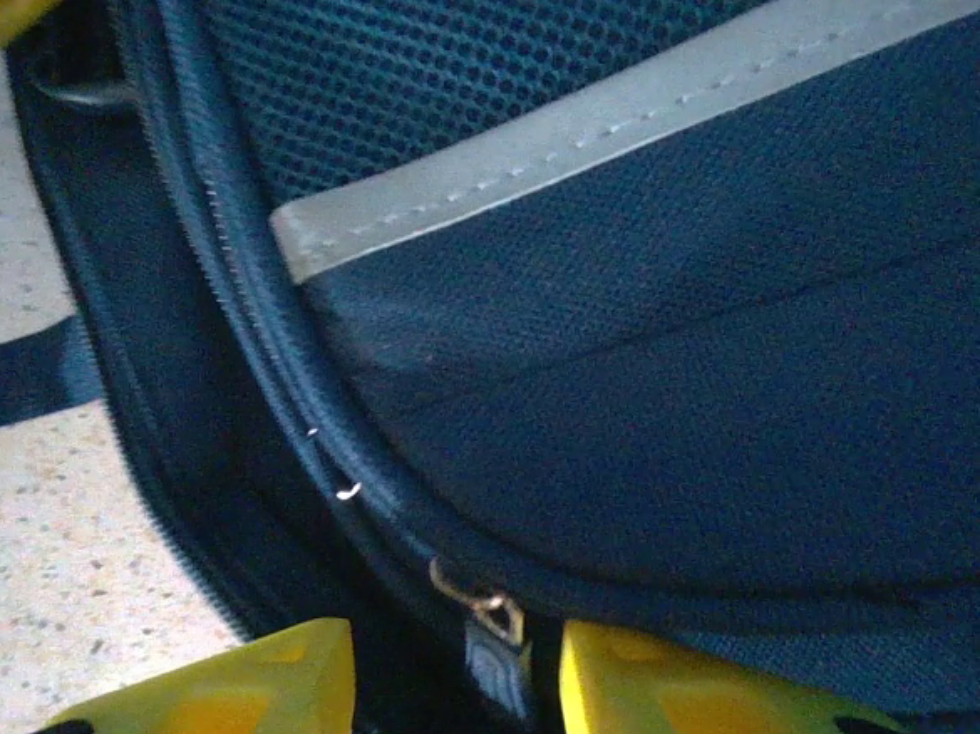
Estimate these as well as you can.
the backpack at (501, 322) or the dark strap at (25, 377) nearest fingertips:
the backpack
